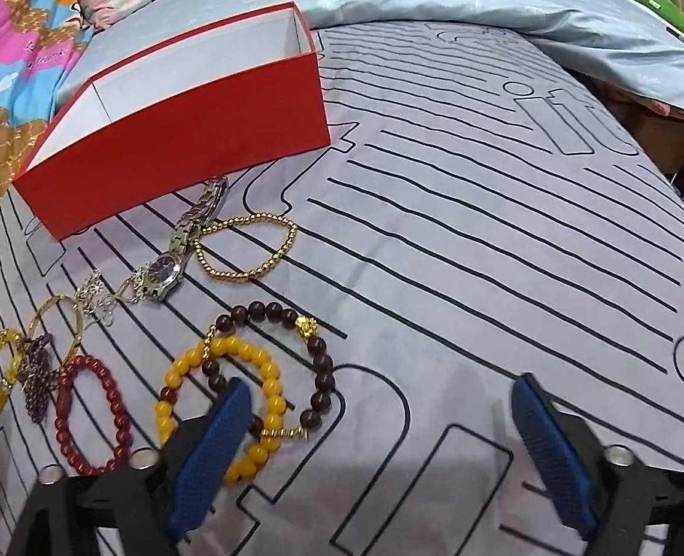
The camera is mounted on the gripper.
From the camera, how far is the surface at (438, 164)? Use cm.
Around 20.6 centimeters.
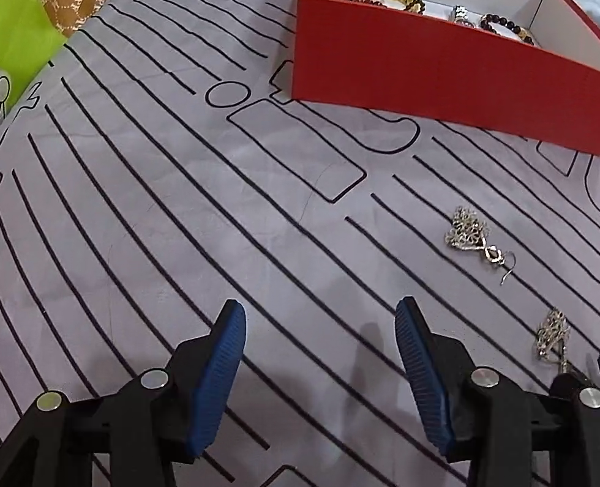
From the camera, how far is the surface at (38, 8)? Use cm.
Around 23.1 centimeters.
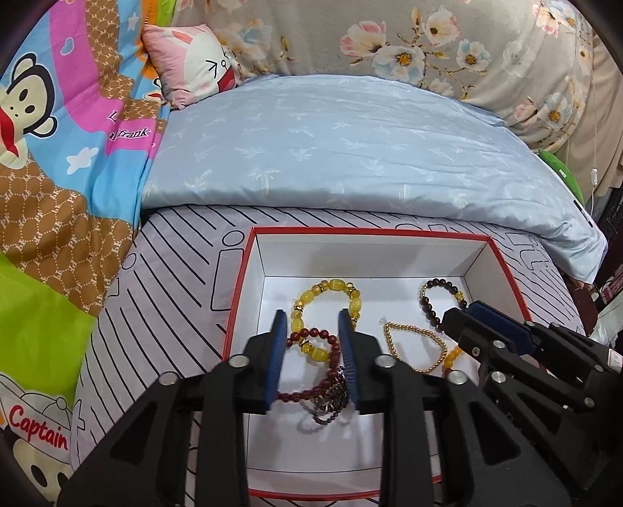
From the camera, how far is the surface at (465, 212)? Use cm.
Around 28.5 centimeters.
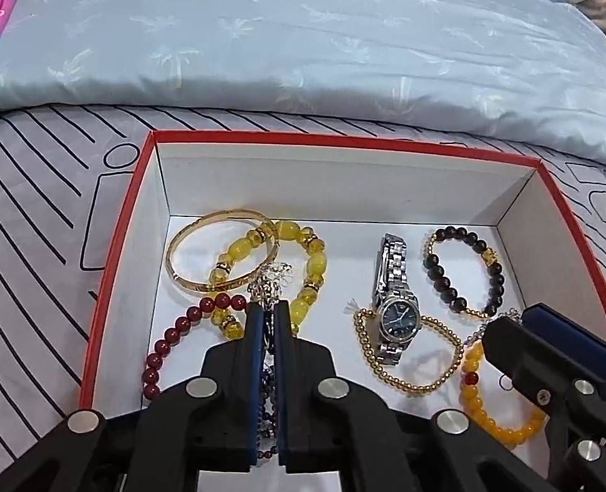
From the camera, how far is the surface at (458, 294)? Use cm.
Around 21.4 centimeters.
